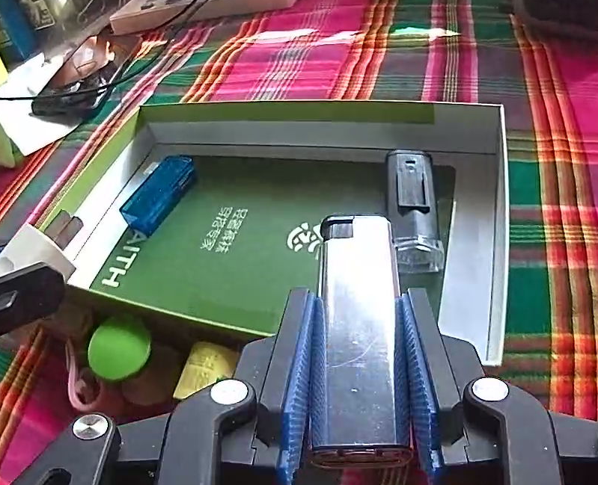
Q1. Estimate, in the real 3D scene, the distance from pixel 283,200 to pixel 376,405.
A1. 17.5 cm.

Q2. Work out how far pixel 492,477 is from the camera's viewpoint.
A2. 6.5 cm.

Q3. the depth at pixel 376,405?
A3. 9.5 cm.

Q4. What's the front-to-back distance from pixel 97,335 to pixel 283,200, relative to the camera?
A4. 6.7 cm.

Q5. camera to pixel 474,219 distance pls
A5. 21.8 cm.

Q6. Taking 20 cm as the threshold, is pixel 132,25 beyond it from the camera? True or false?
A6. True.

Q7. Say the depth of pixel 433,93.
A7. 29.7 cm.

